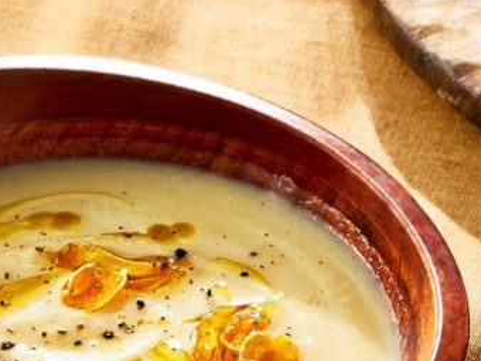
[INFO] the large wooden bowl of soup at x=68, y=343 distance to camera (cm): 70.7
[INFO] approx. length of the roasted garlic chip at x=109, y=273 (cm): 3.2
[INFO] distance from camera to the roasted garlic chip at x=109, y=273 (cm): 72.4
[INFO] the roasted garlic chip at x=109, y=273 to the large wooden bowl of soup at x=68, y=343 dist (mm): 27
